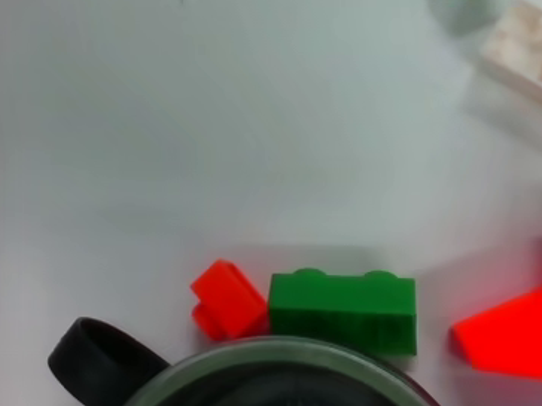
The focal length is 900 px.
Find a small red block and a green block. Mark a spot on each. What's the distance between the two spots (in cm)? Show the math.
Small red block: pixel (227, 299), depth ≈ 19.9 cm
Green block: pixel (343, 308), depth ≈ 19.1 cm
Gap in the image plane ≈ 2.4 cm
Depth gap = 19.9 − 19.1 = 0.8 cm
Total distance = √(gap in the image plane² + depth gap²) = √(2.4² + 0.8²) = 2.5 cm
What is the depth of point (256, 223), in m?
0.214
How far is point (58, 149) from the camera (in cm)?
22.7
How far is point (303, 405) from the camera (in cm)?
17.8
